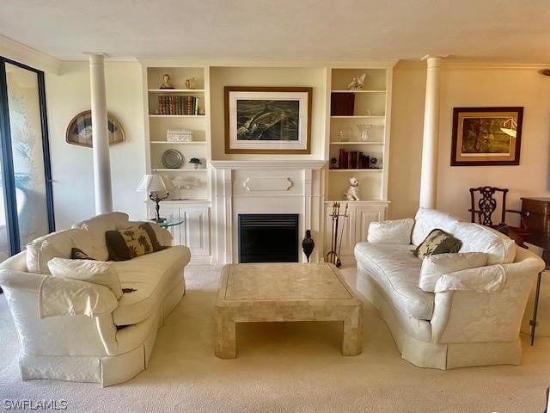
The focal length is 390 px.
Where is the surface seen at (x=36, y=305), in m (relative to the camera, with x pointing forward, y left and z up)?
(2.36, 1.43, -0.60)

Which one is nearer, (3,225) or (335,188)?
(3,225)

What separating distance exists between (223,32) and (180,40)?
0.53 m

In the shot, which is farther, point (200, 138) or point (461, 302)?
point (200, 138)

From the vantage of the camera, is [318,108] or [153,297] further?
[318,108]

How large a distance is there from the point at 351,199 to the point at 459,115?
1.75 metres

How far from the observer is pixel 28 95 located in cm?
464

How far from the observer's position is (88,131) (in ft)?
16.4

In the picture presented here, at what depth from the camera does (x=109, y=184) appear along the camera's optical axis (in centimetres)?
461

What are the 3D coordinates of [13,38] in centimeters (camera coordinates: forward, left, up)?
(379, 252, 162)

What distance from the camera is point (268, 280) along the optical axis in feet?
10.5

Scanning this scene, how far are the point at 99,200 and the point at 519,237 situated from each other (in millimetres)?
5009

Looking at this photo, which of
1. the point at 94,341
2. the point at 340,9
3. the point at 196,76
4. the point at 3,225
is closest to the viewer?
the point at 94,341

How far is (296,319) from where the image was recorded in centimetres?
271

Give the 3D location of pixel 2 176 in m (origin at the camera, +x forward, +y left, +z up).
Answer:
(4.06, 2.81, 0.31)

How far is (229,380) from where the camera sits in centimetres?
246

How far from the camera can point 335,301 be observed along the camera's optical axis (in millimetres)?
2744

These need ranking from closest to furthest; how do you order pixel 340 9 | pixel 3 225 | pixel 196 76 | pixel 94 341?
1. pixel 94 341
2. pixel 340 9
3. pixel 3 225
4. pixel 196 76

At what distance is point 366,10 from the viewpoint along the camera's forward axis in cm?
302

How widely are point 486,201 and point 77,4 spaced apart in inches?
195

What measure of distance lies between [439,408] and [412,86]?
4.00m

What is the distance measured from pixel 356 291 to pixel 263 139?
2.24 m

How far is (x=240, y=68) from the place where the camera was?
5.00m
